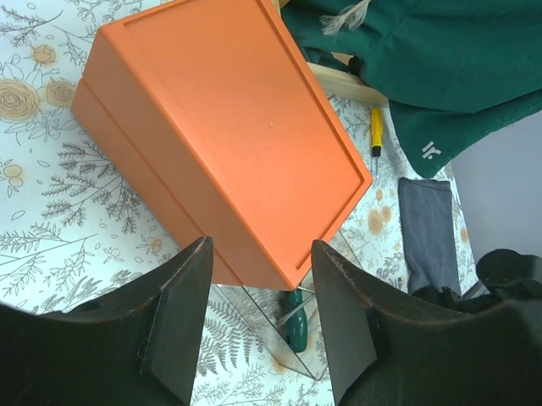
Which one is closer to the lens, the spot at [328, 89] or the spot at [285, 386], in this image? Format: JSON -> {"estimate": "spot at [285, 386]"}
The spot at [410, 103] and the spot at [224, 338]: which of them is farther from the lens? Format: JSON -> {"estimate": "spot at [410, 103]"}
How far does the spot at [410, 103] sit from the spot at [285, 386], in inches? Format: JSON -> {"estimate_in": 18.0}
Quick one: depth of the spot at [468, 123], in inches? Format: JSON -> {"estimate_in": 20.7}
